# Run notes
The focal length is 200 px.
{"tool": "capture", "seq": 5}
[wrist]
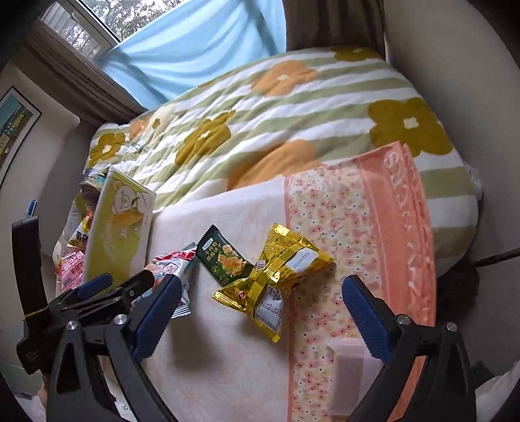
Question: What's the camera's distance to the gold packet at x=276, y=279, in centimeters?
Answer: approximately 18.0 cm

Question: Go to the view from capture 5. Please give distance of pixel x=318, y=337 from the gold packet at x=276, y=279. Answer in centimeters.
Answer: approximately 8.8 cm

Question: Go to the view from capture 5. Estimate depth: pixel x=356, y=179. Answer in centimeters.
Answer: approximately 23.5 cm

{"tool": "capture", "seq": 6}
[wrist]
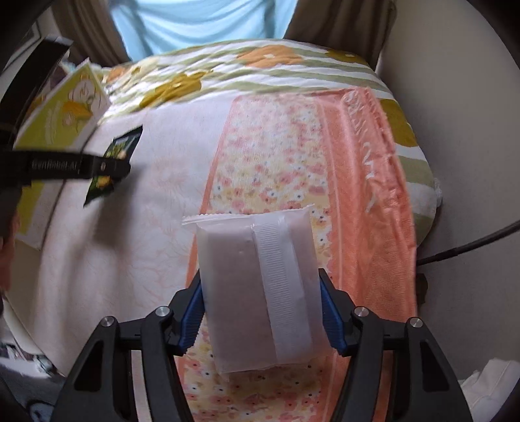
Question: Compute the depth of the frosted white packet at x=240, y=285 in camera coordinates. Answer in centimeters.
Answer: approximately 9.3 cm

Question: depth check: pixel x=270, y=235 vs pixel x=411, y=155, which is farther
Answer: pixel x=411, y=155

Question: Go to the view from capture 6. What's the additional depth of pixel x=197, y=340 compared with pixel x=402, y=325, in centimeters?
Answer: approximately 5.9 cm

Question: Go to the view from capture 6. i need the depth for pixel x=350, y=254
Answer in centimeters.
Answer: approximately 13.7 cm

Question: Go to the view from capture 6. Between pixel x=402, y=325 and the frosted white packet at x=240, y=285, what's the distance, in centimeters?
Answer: approximately 8.1 cm

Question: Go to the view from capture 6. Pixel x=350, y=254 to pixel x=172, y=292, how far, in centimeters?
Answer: approximately 13.8 cm

